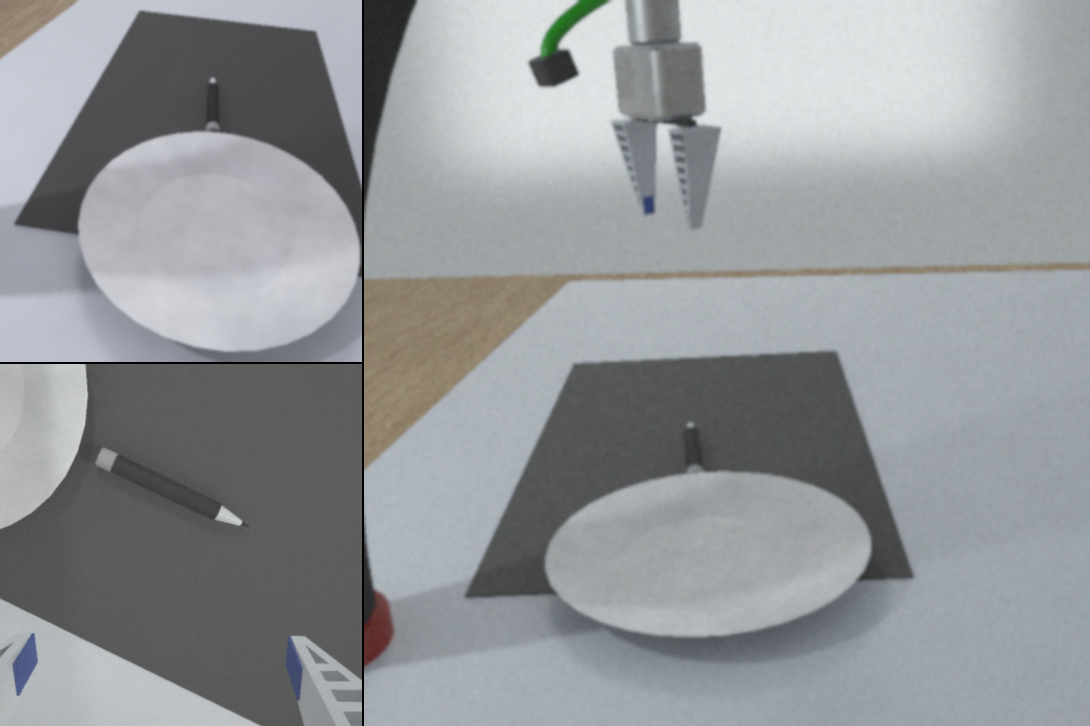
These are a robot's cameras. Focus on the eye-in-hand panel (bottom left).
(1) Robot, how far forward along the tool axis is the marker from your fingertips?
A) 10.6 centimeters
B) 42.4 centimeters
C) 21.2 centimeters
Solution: C
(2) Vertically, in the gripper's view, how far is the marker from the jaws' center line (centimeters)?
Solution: 0.4 centimeters up
